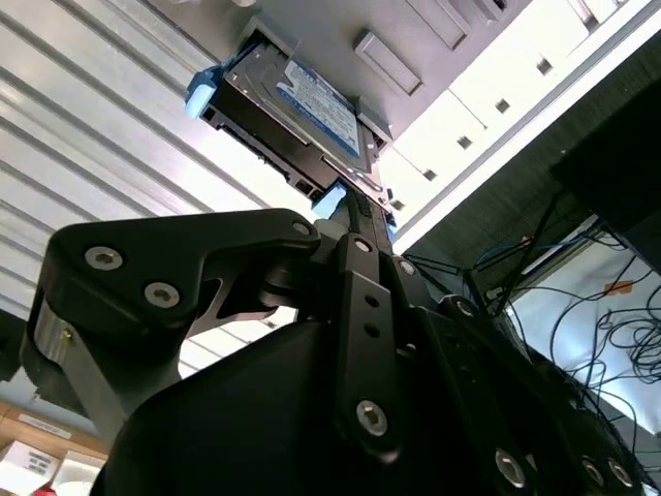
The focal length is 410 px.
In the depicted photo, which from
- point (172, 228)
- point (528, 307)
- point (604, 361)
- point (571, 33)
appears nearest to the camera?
point (172, 228)

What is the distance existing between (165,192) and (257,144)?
217 millimetres

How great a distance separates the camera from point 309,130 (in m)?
0.198

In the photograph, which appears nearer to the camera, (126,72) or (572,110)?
(126,72)

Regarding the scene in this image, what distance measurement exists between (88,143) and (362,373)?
0.363 meters

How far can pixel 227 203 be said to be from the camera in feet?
1.240

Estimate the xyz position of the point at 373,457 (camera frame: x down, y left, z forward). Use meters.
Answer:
(0.032, -0.007, 0.061)

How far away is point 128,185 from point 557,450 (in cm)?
37.9

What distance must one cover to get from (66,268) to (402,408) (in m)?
0.063

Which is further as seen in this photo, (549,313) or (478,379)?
(549,313)

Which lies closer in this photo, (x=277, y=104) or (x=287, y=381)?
(x=287, y=381)

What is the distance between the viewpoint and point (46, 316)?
0.076 m

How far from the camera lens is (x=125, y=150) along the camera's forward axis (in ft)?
1.148

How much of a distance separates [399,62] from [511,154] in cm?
13.1

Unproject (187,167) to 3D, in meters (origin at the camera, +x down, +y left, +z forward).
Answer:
(-0.068, 0.125, 0.359)

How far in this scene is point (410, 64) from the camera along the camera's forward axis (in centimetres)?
30.3

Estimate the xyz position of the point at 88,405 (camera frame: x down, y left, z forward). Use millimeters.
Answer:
(29, 43, 73)

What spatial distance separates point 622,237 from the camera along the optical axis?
94.1 centimetres

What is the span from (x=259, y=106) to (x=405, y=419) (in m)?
0.147

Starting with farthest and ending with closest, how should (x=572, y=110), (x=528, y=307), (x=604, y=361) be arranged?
(x=604, y=361), (x=528, y=307), (x=572, y=110)

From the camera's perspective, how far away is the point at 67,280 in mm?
70

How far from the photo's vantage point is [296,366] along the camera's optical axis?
0.076 meters

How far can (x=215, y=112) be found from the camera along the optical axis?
181mm
